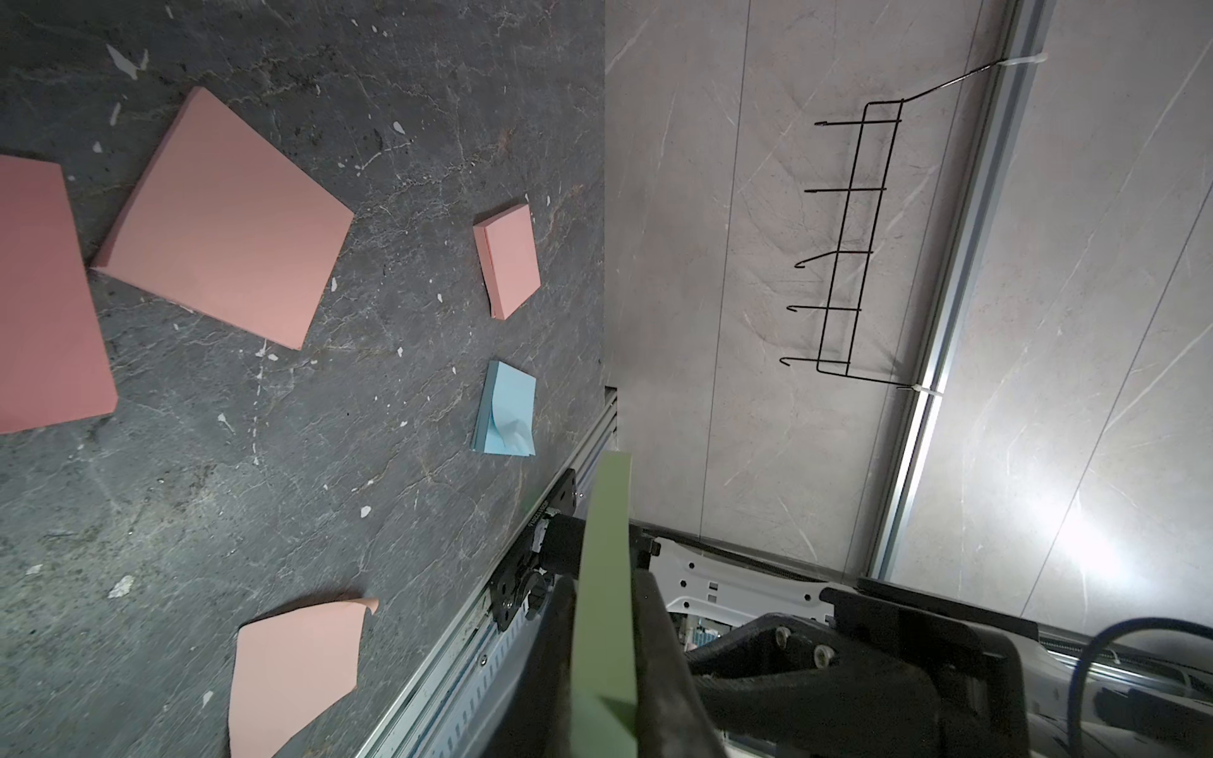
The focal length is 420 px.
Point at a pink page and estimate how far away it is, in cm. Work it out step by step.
Pixel: (229, 230)
Edge pixels: (196, 309), (265, 140)
Size in the image = sqrt((265 - 196)**2 + (309 - 140)**2) = 183 px
Real size ~ 7.6 cm
Distance from the camera = focal length * real size / size in the image = 420 * 7.6 / 183 = 17.4 cm
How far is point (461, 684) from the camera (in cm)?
39.2
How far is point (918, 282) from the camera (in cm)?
57.8
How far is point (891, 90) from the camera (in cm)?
52.4
